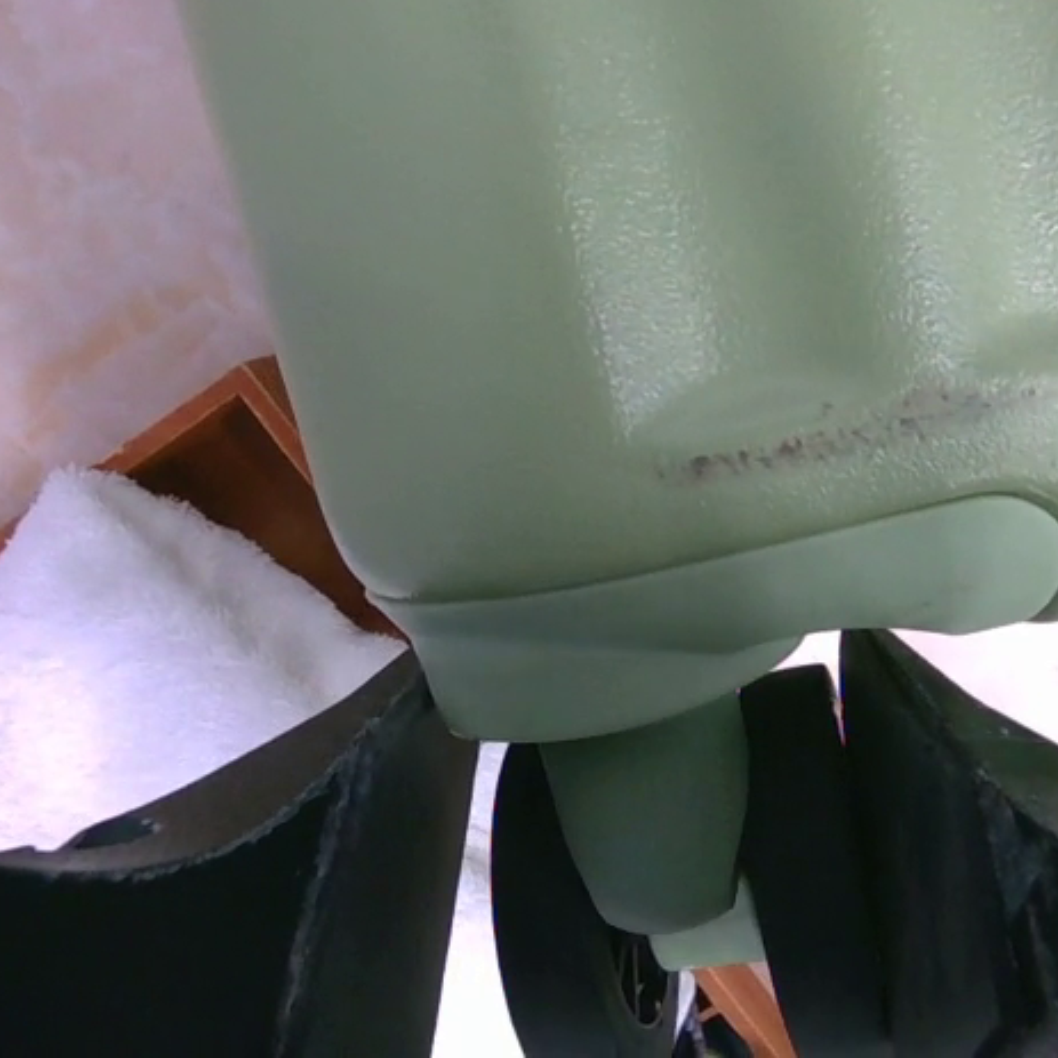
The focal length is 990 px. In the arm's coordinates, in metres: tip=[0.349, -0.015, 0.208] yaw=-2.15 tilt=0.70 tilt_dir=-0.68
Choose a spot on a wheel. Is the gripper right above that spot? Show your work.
Wheel: pixel (586, 983)
Going straight down, the gripper lands at: (660, 637)
Error right in the image ≈ -0.011 m
Error up in the image ≈ -0.034 m
Image right, in the arm's axes = (cos(yaw), sin(yaw)) = (cos(-2.15), sin(-2.15)) = (-0.547, -0.837)
Image up, in the arm's axes = (-sin(yaw), cos(yaw)) = (0.837, -0.547)
Move = error right × image right + error up × image up = -0.011 × (-0.547, -0.837) + (-0.034) × (0.837, -0.547) = (-0.022, 0.028) m
Goal = tip + move = (0.349, -0.015) + (-0.022, 0.028) = (0.327, 0.013) m
Length of the move = √((-0.022)² + 0.028²) = 0.036 m
Lined up (within 0.02 m)? 0.036 ≥ 0.02, so no
